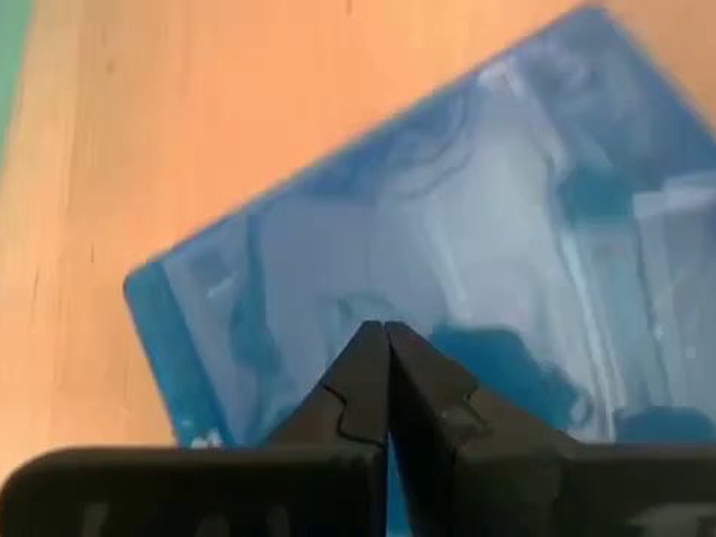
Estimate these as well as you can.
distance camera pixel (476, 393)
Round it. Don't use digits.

seven centimetres

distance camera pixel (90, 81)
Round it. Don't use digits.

nineteen centimetres

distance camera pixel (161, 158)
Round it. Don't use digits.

seventeen centimetres

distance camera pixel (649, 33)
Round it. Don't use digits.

fifteen centimetres

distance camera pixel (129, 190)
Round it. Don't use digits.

seventeen centimetres

